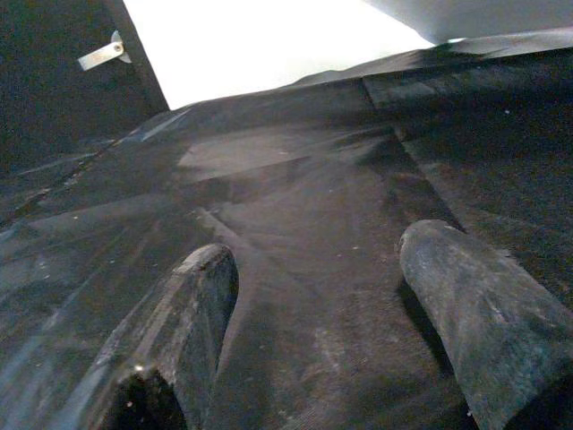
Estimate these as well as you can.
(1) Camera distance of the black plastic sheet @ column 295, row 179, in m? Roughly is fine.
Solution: 0.23 m
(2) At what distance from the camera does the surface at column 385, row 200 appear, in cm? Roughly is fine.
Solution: 19 cm
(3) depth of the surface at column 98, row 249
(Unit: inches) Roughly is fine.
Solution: 9 in
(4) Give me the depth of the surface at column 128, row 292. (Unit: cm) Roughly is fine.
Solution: 17 cm
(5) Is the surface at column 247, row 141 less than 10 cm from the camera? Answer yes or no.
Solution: no
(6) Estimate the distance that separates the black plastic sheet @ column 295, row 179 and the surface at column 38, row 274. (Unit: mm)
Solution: 163 mm
